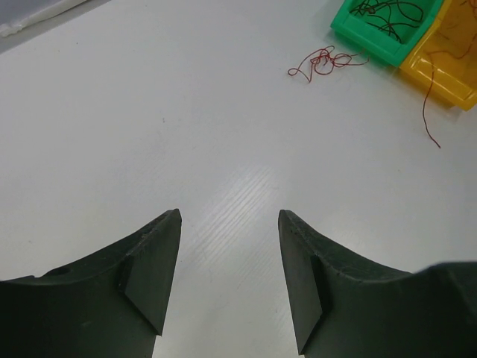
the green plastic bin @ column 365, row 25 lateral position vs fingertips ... 192mm right
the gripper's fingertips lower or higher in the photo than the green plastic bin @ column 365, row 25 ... lower
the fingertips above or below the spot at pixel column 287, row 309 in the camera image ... above
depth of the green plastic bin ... 426mm
